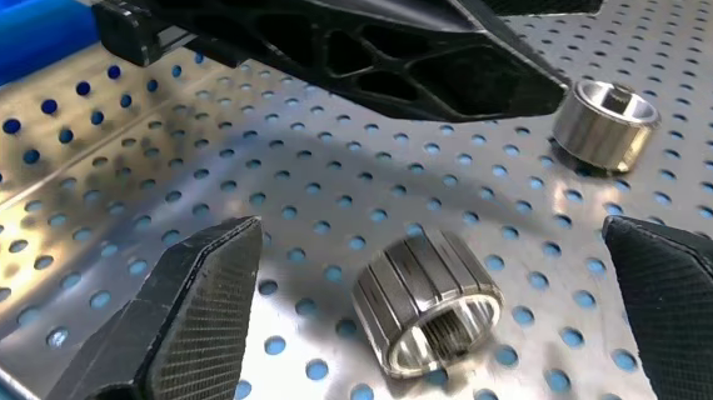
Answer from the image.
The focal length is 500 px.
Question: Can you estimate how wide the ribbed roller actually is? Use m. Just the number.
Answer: 0.034

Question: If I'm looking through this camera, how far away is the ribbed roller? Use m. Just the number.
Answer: 0.118

